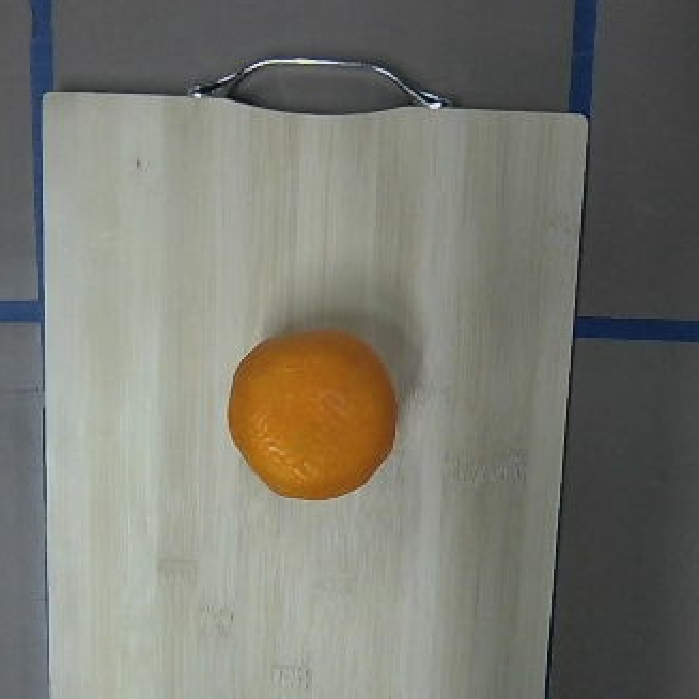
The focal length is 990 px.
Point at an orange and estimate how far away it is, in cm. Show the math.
Location: (308, 413)
Endpoints: (227, 414), (398, 414)
Span in pixels = 398 - 227 = 171 px
True span ≈ 6.9 cm
Distance from the camera = focal length × true span / span in pixels = 990 × 6.9 / 171 = 39.9 cm
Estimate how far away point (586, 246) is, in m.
0.45
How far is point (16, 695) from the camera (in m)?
0.50
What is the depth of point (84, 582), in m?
0.48
